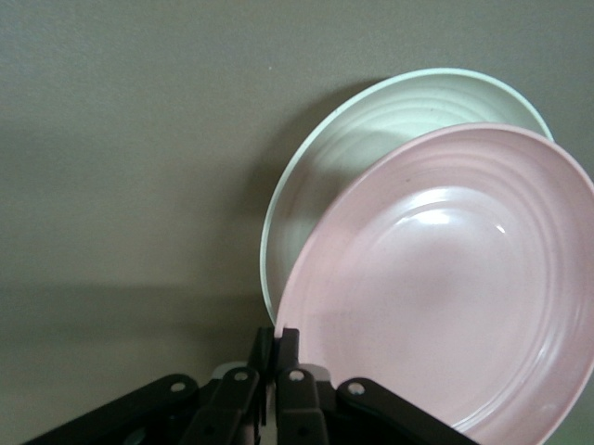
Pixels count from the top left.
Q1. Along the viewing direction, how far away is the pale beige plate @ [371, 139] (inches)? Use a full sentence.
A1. Seen from the camera, the pale beige plate @ [371, 139] lies at a depth of 7.7 inches.

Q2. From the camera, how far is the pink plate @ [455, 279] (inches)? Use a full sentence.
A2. The camera is separated from the pink plate @ [455, 279] by 7.3 inches.

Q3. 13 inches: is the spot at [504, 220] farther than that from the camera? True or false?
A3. False

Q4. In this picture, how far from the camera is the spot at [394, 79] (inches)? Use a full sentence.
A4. The camera is separated from the spot at [394, 79] by 7.2 inches.

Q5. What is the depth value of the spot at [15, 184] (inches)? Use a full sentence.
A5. Measured from the camera, the spot at [15, 184] is 6.6 inches away.

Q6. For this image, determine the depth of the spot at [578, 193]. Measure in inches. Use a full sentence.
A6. Measured from the camera, the spot at [578, 193] is 6.7 inches away.

